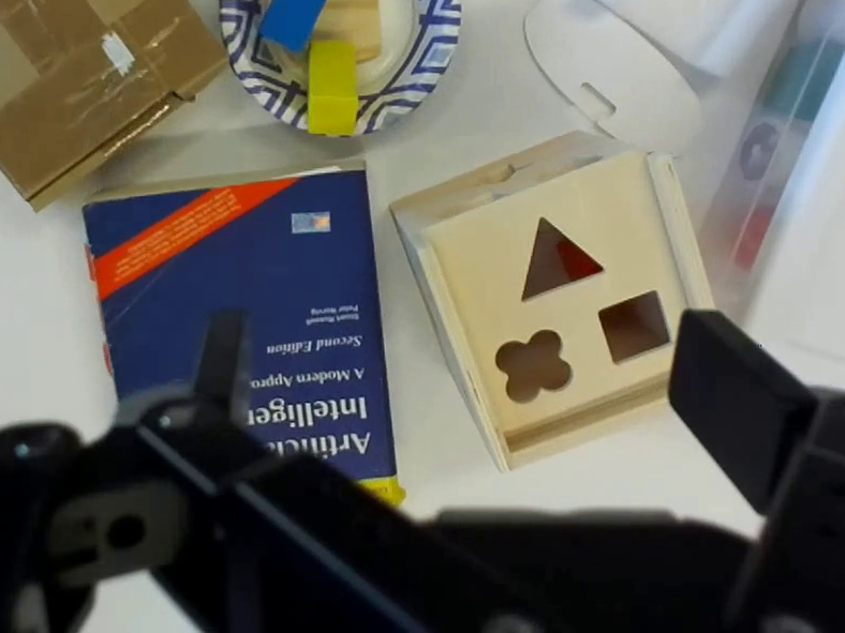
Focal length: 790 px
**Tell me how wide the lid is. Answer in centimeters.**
12.6 centimeters.

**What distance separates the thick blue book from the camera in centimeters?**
51.9 centimeters.

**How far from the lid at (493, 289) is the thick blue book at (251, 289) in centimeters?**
16.6 centimeters.

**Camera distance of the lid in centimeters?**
42.9 centimeters.

